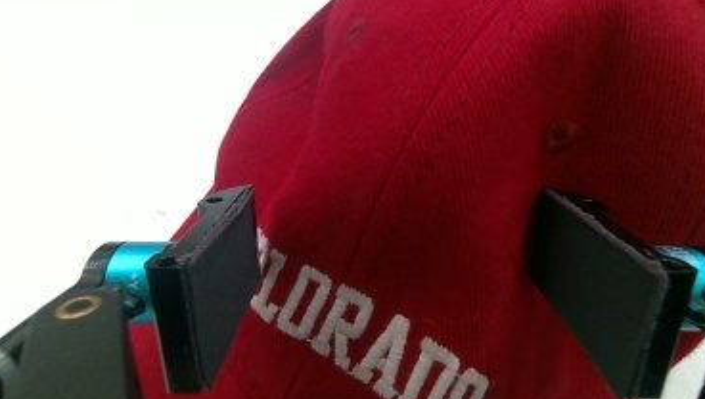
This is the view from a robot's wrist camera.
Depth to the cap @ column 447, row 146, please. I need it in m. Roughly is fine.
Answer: Around 0.10 meters
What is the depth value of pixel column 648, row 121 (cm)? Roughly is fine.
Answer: Around 8 centimeters
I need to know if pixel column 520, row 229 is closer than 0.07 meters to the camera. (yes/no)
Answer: No
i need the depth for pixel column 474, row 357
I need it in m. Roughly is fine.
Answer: Around 0.11 meters
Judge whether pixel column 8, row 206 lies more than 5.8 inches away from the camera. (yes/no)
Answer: Yes
